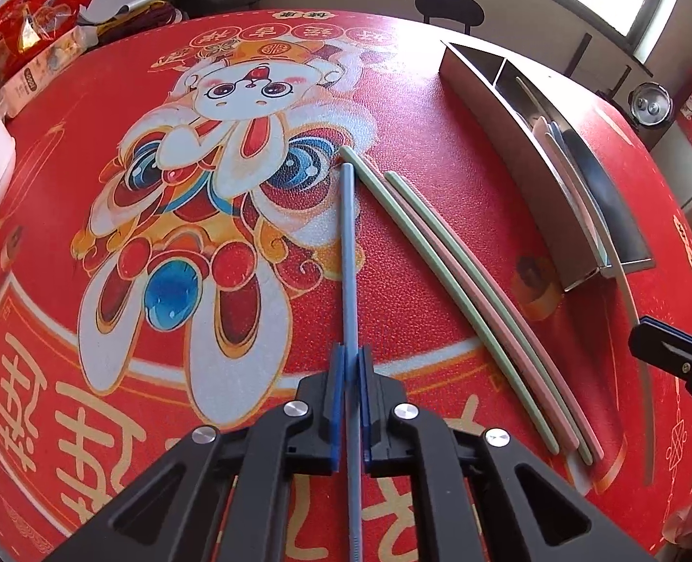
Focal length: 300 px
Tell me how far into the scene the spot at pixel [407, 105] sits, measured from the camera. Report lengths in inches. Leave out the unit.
9
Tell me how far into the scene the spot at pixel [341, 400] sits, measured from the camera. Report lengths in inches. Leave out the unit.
4
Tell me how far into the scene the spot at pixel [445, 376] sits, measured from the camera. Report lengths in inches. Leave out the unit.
5
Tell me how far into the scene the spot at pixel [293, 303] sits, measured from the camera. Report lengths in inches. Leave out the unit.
6
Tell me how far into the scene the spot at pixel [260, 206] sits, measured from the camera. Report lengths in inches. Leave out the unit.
6
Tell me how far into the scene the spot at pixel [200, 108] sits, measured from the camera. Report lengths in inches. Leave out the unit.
8
